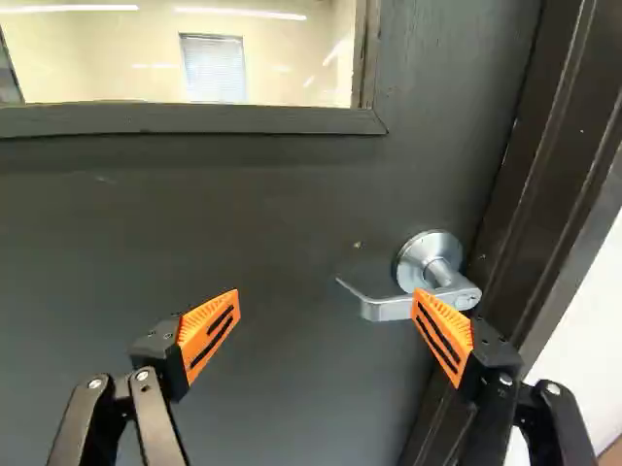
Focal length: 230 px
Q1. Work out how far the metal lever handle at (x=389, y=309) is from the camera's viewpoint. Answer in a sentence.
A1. From the viewpoint of this photo, the metal lever handle at (x=389, y=309) is 8.4 inches away.

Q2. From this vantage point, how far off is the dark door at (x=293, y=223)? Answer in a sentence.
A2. The camera's distance to the dark door at (x=293, y=223) comes out to 9.1 inches.

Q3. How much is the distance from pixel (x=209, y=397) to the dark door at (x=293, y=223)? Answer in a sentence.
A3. The estimated distance from the dark door at (x=293, y=223) to pixel (x=209, y=397) is 10.5 inches.

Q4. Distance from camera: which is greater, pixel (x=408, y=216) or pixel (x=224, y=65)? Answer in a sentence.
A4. For pixel (x=408, y=216) versus pixel (x=224, y=65), the deeper object is pixel (x=408, y=216).

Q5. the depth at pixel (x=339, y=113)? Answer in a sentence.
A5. The z-distance from the camera to pixel (x=339, y=113) is 7.5 inches.

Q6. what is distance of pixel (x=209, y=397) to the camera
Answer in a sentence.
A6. Looking through the camera, pixel (x=209, y=397) is about 12.2 inches away.

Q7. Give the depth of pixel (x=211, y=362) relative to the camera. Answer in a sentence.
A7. Pixel (x=211, y=362) appears at a camera distance of 11.2 inches.

